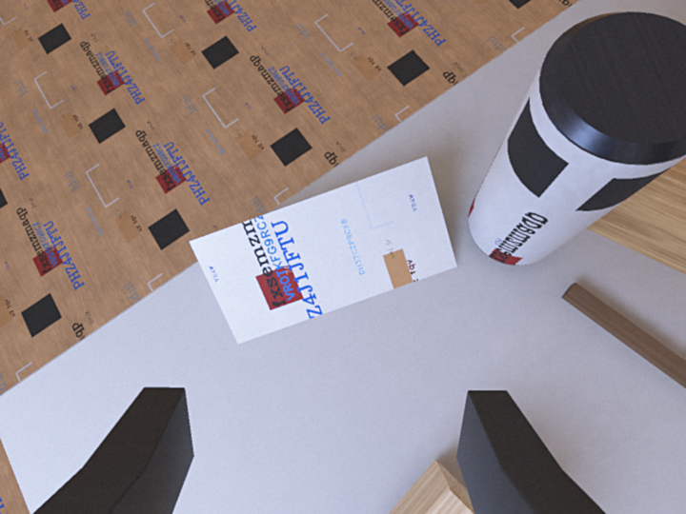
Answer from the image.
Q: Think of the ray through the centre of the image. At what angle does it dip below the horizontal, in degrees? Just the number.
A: 74
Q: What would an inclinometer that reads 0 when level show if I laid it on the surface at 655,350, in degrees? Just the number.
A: 0
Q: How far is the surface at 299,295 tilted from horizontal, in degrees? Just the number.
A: 33
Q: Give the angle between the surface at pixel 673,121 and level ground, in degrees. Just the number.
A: 0
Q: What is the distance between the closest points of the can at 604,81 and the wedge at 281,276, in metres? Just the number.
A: 0.014
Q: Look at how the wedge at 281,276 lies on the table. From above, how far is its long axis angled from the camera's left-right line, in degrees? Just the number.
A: 19
